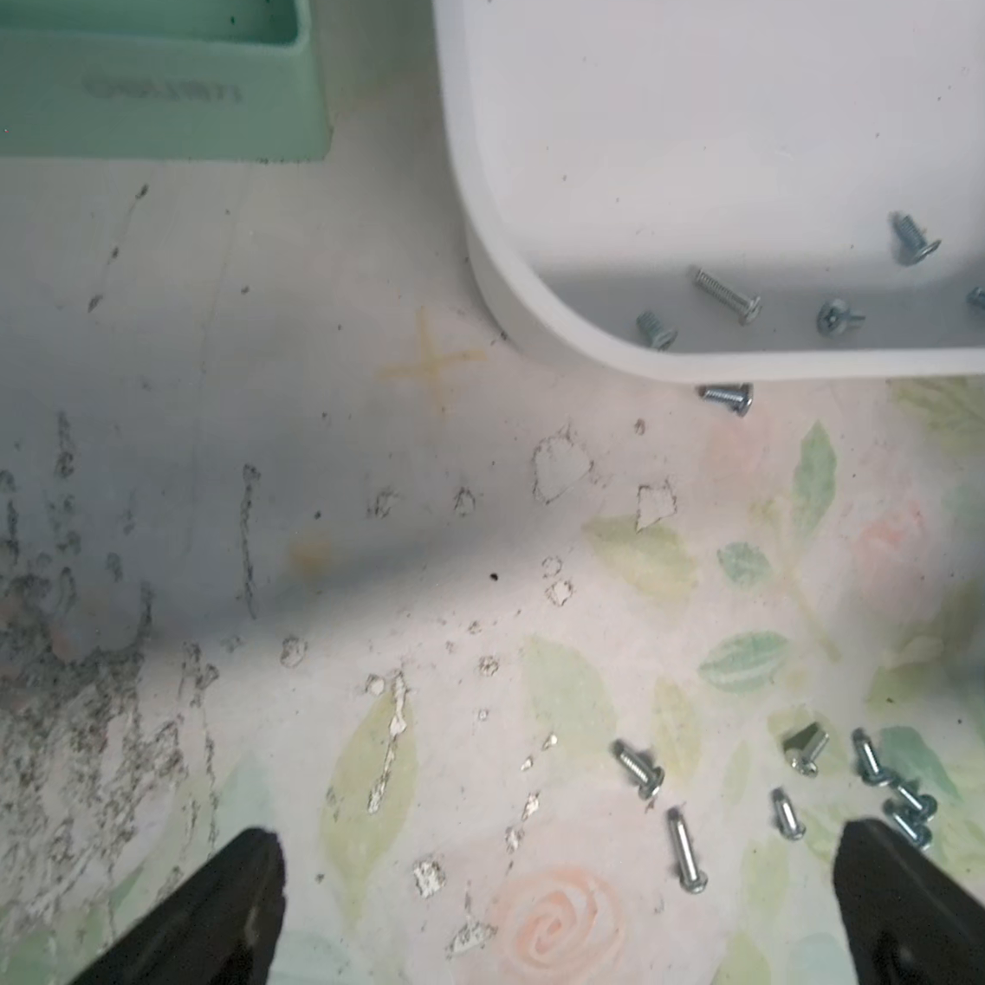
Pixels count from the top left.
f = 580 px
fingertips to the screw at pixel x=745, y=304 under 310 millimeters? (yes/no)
yes

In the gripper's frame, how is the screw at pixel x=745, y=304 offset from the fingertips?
62 millimeters to the right / 53 millimeters up / 145 millimeters forward

